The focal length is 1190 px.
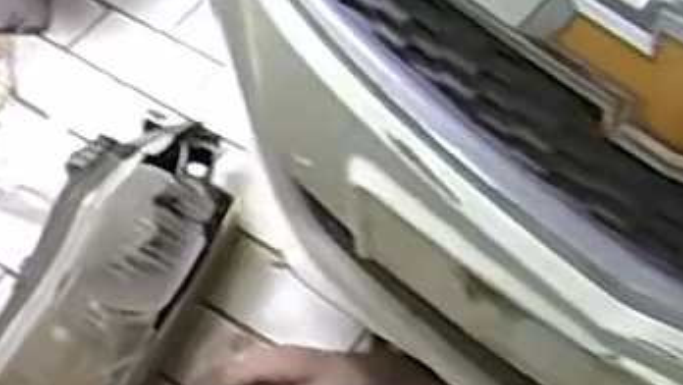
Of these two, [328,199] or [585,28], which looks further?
[328,199]

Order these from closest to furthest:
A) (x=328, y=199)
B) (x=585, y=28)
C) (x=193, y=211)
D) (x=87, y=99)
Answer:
(x=585, y=28)
(x=328, y=199)
(x=193, y=211)
(x=87, y=99)

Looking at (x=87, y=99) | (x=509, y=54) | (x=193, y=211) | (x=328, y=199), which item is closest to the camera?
(x=509, y=54)

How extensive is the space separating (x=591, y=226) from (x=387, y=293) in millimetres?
292

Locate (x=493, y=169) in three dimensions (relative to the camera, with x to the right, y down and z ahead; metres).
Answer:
(0.110, -0.016, 0.872)

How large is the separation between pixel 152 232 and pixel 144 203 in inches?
2.76

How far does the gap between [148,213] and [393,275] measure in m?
0.356

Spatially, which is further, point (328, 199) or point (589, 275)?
point (328, 199)

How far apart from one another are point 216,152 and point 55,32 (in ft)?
1.154

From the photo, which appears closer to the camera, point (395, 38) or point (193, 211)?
point (395, 38)

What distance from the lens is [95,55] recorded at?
160.1 centimetres

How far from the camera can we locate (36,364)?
1.229 m

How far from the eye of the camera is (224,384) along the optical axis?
1.265 m

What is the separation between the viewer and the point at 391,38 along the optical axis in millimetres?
911

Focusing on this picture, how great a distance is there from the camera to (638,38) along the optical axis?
72.2cm

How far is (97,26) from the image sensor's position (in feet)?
5.327

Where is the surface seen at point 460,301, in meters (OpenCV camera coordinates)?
(0.094, 0.087, 0.950)

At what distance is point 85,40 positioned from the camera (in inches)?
63.57

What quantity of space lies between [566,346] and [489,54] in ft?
0.719

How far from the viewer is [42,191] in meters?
1.445

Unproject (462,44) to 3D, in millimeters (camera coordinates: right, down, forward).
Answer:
(86, -106, 859)

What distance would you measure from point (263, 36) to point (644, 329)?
385 mm

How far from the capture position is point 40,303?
3.730 feet
